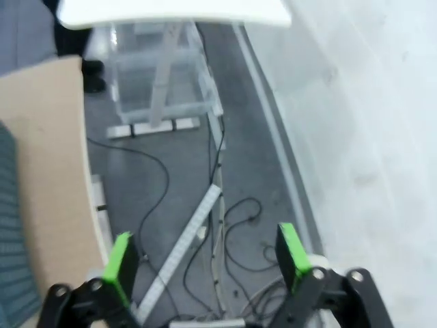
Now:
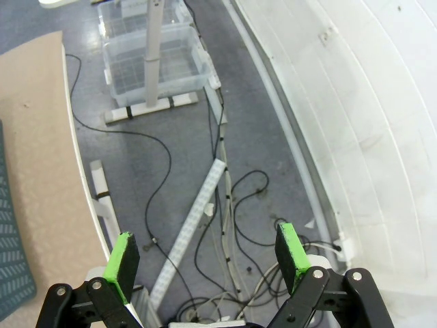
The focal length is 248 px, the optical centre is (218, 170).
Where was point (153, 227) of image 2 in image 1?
[146, 244]
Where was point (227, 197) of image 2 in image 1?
[220, 222]
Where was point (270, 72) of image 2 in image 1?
[272, 103]
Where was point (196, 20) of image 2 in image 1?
[206, 46]
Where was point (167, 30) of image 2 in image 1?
[177, 54]
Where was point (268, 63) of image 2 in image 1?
[271, 96]
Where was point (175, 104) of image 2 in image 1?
[178, 127]
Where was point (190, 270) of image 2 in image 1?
[178, 288]
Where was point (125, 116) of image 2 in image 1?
[129, 134]
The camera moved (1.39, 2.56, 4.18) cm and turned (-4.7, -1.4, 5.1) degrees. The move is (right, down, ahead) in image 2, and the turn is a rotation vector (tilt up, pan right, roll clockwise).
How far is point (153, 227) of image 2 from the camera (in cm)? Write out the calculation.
In image 1: (146, 244)
Lens distortion: small
Corrected for the turn = (146, 244) rotated by (4.7, 1.4, -5.1) degrees = (160, 228)
Disparity in x = 160 - 153 = 7 px, too small to triangulate
Depth by eye ~ 111.7 cm
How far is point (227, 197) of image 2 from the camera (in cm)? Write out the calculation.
In image 1: (220, 222)
Lens distortion: small
Corrected for the turn = (220, 222) rotated by (4.7, 1.4, -5.1) degrees = (230, 200)
Disparity in x = 230 - 227 = 3 px, too small to triangulate
Depth by eye ~ 123.1 cm
